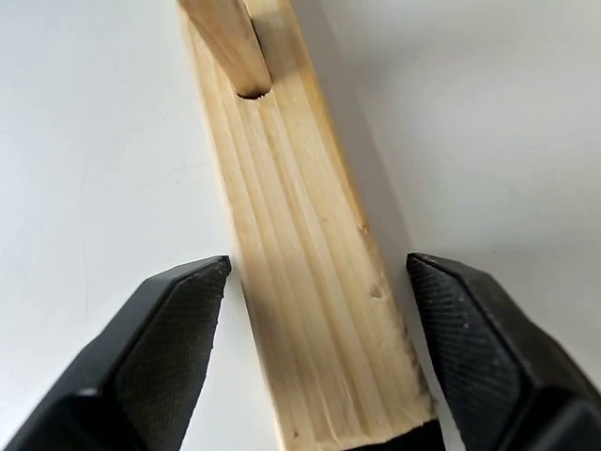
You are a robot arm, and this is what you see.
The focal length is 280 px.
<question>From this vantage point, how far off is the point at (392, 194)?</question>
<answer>Around 10.6 centimeters.</answer>
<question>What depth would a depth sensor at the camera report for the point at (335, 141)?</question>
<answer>Close to 9.4 centimeters.</answer>
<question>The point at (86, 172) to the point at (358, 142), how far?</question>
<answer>My estimate is 10.8 centimeters.</answer>
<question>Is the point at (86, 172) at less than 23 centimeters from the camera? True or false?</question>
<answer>true</answer>
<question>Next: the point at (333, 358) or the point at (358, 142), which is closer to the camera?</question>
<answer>The point at (333, 358), it seems.</answer>
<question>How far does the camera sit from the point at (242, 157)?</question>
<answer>9.6 centimeters, roughly.</answer>
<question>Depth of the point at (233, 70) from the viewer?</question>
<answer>Approximately 8.9 centimeters.</answer>
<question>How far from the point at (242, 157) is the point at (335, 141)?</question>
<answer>They're about 3.2 centimeters apart.</answer>
